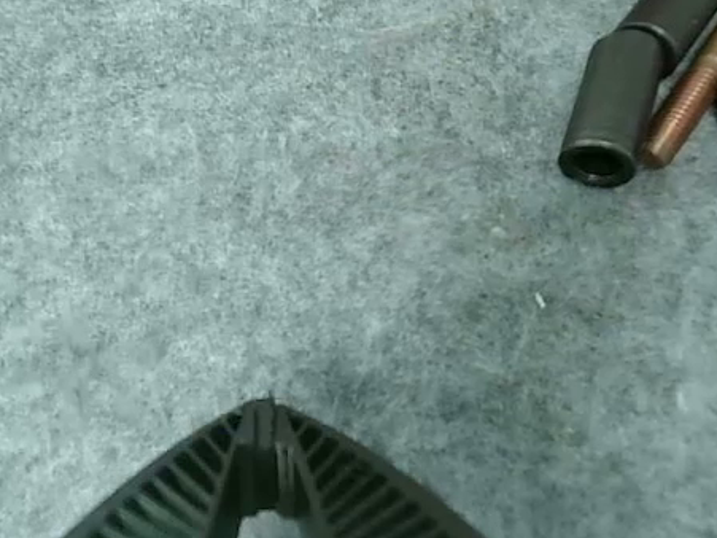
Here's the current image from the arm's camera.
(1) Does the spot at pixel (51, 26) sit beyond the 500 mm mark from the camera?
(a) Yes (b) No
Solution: b
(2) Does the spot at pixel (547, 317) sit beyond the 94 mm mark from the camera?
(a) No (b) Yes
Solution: b
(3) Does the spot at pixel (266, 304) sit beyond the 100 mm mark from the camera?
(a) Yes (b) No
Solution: a
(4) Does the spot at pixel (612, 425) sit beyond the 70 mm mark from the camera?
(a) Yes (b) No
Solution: a
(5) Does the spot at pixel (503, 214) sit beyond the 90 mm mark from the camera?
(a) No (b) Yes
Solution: b
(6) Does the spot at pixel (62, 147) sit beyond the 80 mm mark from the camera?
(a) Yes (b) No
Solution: a
